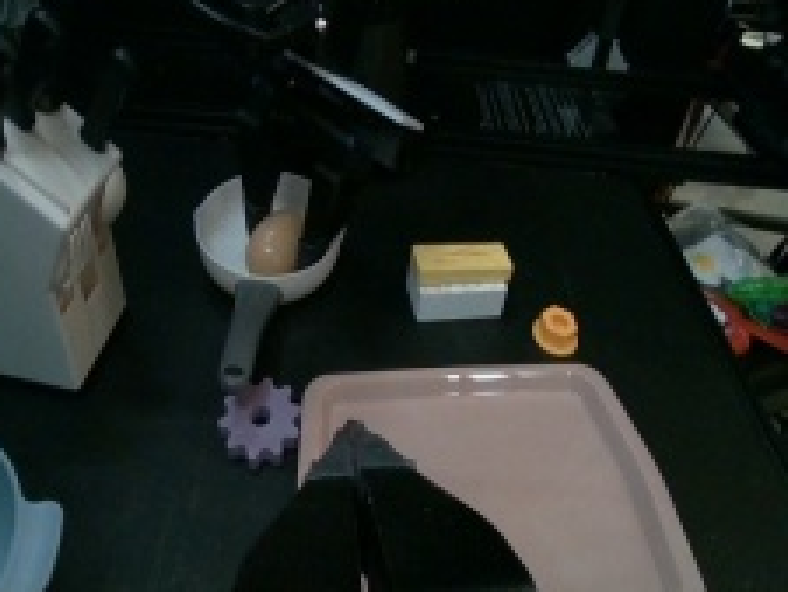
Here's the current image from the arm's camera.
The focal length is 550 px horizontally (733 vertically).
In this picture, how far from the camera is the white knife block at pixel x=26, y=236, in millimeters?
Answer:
It's about 296 mm away.
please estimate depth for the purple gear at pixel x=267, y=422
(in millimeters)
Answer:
It's roughly 350 mm from the lens.
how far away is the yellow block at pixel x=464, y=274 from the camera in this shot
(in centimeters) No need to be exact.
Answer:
Estimated at 40 cm.
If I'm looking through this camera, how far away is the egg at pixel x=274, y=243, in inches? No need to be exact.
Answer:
15 in from the camera.
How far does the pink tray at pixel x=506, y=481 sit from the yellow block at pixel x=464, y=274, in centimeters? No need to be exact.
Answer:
That's roughly 12 cm.
